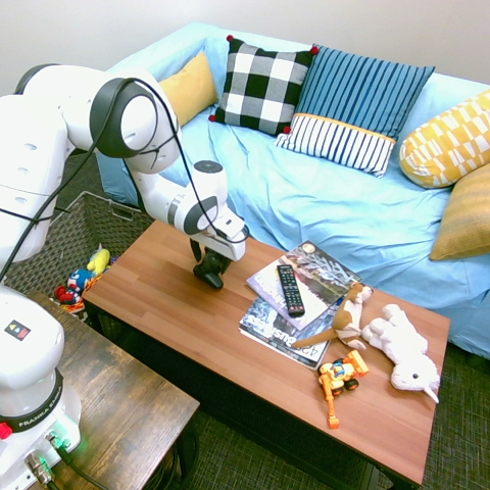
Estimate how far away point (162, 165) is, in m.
0.737
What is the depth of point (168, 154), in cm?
71.9
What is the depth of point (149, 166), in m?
0.744
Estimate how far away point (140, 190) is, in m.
0.921
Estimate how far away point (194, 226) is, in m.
0.921
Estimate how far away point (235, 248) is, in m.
1.046
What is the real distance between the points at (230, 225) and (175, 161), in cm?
33.0
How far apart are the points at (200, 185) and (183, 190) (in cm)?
4.3
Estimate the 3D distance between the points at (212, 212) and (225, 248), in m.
0.166
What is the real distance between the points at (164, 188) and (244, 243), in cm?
25.9
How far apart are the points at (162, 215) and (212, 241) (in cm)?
20.0
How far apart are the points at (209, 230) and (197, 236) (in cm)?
9.5
